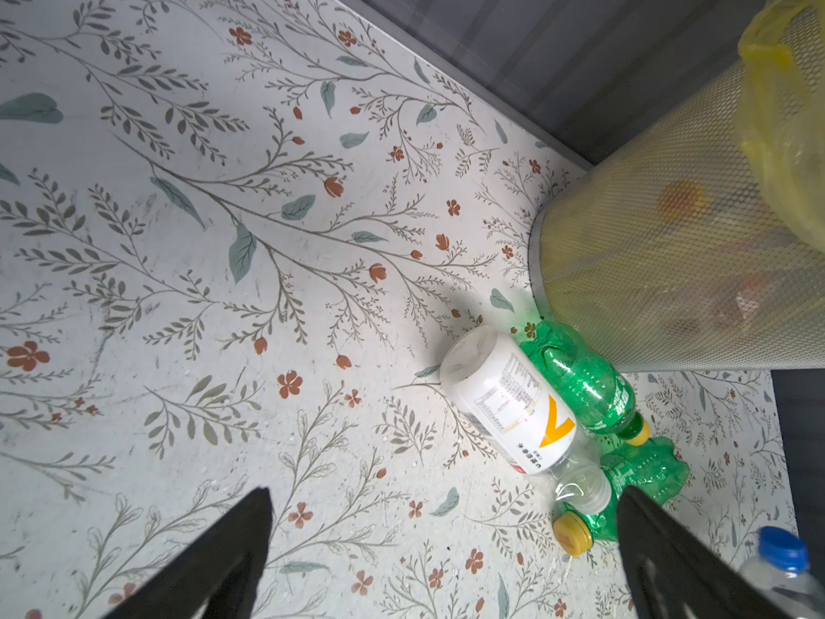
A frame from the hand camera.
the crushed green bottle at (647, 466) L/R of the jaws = right
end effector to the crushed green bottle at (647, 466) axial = 18 cm
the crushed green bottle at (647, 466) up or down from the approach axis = down
